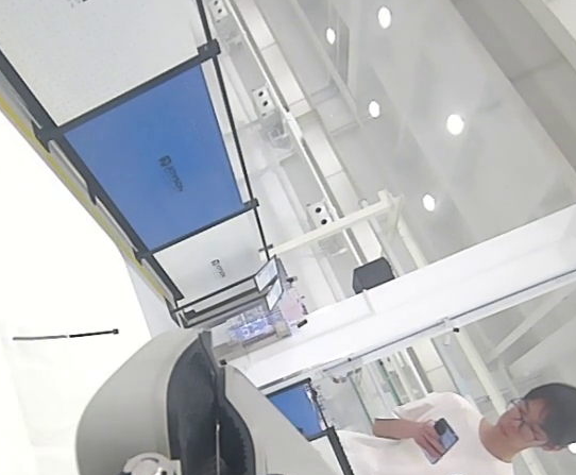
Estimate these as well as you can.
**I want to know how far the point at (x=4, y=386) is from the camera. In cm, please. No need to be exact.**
26

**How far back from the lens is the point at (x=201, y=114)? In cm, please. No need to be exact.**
234

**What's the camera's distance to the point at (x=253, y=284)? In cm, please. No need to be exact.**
358

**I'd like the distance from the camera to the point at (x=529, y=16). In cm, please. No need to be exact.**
417

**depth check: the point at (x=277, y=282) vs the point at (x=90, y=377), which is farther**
point at (x=277, y=282)

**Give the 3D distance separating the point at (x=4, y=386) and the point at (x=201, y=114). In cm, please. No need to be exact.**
219

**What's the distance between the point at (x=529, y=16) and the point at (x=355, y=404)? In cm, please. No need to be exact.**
322

